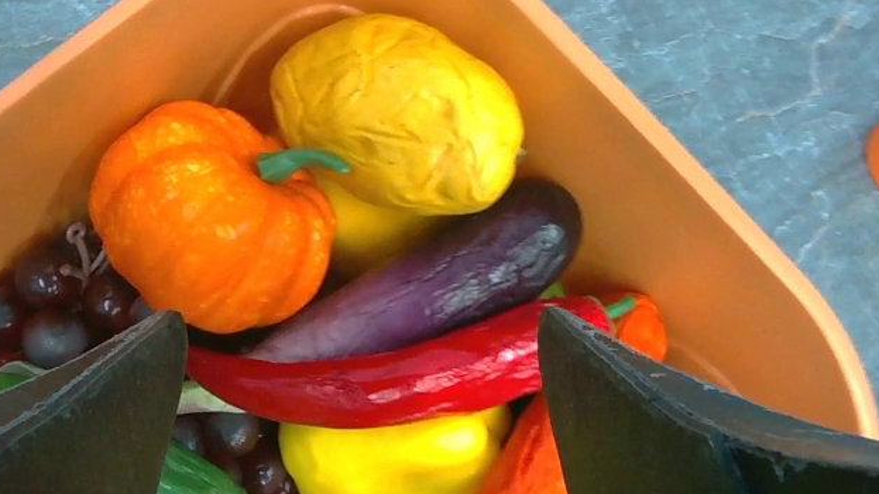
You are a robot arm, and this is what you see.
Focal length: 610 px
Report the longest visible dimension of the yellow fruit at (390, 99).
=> Approximately 3.4 inches
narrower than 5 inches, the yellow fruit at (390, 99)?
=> Yes
